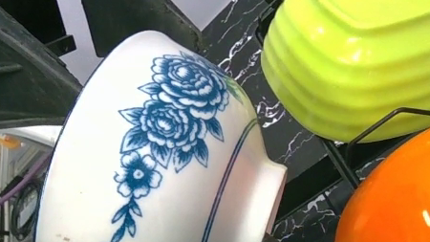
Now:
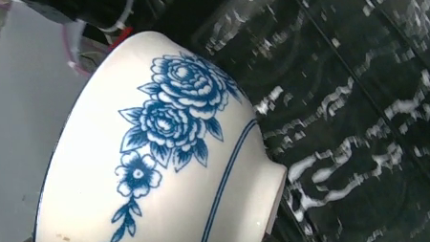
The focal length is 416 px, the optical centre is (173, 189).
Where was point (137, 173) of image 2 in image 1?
moved
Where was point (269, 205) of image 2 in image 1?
moved
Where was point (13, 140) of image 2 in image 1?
out of view
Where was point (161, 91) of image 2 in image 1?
moved
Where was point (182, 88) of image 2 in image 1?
moved
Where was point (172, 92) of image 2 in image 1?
moved
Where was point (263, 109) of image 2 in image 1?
out of view
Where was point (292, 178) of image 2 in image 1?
out of view
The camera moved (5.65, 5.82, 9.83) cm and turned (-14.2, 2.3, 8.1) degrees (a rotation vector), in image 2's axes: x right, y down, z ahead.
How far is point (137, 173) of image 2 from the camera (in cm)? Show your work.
In image 1: it moved, so can't triangulate
Estimated depth ≈ 10.6 cm
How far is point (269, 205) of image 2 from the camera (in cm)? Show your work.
In image 1: it moved, so can't triangulate
Estimated depth ≈ 12.4 cm
